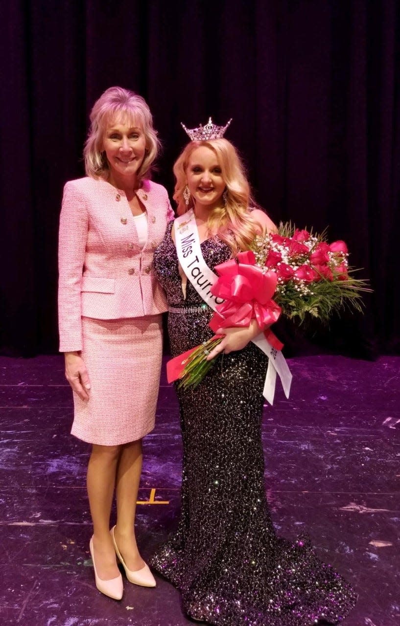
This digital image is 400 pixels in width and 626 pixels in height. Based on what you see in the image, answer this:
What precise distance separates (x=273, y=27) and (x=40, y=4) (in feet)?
5.26

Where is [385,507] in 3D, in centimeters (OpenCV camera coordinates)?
(72, 76, 219)

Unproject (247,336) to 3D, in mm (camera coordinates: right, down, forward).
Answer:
(134, 65, 1571)

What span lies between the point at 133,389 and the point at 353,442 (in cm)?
144

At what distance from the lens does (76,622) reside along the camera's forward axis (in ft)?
5.27

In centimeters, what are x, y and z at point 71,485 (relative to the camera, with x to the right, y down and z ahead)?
(-54, 72, 234)

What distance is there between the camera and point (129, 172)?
1712mm

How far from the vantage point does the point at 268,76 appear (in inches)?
152

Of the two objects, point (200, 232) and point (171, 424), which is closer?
point (200, 232)

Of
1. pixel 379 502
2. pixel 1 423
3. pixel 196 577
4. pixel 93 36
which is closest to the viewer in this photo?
pixel 196 577

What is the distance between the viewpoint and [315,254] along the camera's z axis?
1531 mm

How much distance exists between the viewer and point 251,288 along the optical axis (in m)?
1.48

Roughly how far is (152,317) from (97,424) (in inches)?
14.7

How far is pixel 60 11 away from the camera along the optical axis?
384 centimetres

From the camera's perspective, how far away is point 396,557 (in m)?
1.89

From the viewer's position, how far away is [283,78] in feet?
13.0

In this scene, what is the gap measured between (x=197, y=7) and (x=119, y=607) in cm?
361

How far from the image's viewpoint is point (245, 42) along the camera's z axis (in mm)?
3867

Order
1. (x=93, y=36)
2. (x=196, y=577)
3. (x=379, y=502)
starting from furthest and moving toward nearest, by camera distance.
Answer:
(x=93, y=36), (x=379, y=502), (x=196, y=577)

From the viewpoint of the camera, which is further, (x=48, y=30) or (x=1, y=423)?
(x=48, y=30)

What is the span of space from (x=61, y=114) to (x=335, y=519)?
10.7ft

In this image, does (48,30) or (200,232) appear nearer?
(200,232)

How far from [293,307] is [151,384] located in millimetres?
534
